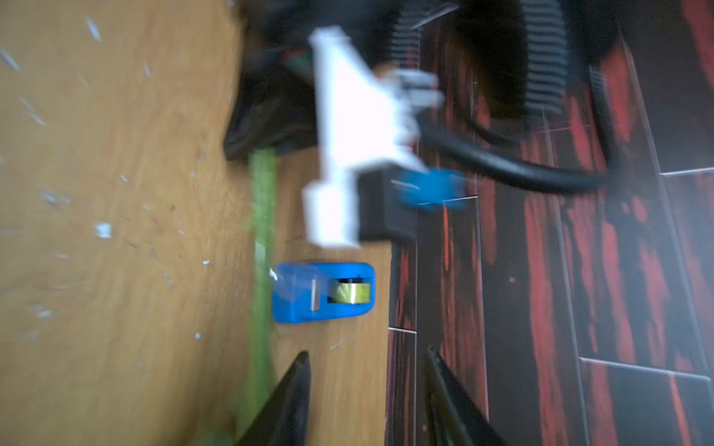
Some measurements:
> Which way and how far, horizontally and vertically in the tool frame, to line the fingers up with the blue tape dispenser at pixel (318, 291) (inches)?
It's 1.7 in left and 3.0 in down.
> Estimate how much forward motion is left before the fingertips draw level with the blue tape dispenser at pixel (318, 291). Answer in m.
Close to 0.123 m.
